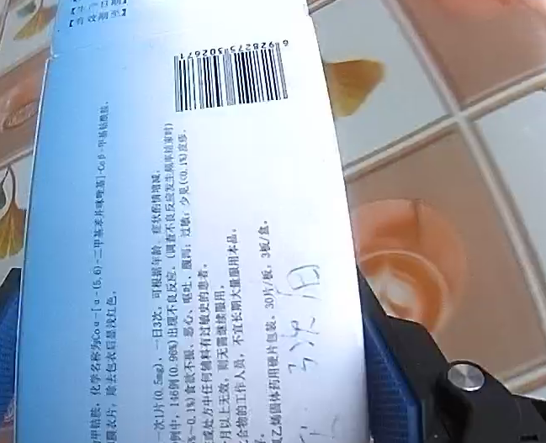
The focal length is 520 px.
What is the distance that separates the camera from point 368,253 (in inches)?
7.54

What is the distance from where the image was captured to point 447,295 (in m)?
0.17

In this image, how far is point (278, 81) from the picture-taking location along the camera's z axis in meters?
0.12

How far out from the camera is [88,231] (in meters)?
0.11

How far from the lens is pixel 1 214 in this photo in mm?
285

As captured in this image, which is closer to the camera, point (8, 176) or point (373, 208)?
point (373, 208)

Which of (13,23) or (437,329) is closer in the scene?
(437,329)

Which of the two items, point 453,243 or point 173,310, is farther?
point 453,243

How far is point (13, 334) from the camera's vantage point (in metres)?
0.10

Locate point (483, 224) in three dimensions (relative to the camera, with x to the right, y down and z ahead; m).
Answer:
(0.075, 0.003, 0.174)

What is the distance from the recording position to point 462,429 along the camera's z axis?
0.07 meters

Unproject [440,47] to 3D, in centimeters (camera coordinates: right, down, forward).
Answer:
(7.5, -7.2, 20.8)

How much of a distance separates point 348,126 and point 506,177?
0.234 ft

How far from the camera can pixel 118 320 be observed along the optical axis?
0.10 metres

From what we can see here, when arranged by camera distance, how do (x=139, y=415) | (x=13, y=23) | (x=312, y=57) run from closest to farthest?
(x=139, y=415), (x=312, y=57), (x=13, y=23)

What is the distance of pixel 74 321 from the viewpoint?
0.324ft

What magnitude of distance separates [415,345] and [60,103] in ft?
0.32

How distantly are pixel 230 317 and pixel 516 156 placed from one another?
5.19 inches

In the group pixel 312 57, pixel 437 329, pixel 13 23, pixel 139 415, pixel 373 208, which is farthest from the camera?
pixel 13 23

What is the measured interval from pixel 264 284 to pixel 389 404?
3.4 centimetres

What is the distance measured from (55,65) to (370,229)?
12.6 cm

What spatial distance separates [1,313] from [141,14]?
0.08m

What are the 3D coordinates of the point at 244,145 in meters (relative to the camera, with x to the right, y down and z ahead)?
(-0.006, -0.016, 0.111)
